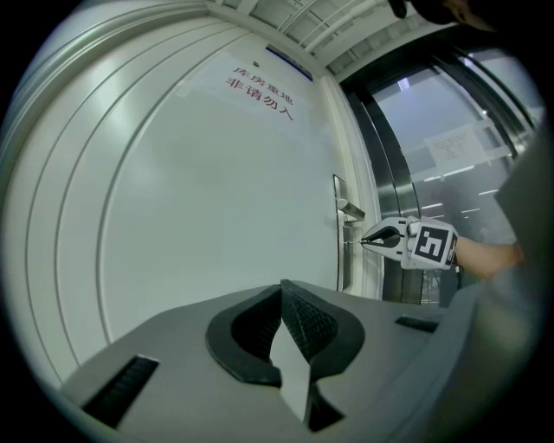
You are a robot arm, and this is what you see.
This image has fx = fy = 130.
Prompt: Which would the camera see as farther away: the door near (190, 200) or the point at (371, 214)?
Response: point at (371, 214)

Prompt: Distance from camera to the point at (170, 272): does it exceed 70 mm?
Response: Yes.

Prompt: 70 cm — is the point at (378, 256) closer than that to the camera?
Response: Yes.

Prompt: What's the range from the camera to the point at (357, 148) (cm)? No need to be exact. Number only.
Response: 44

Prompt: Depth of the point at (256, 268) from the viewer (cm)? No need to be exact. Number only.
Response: 18

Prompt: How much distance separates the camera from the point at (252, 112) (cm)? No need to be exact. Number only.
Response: 22

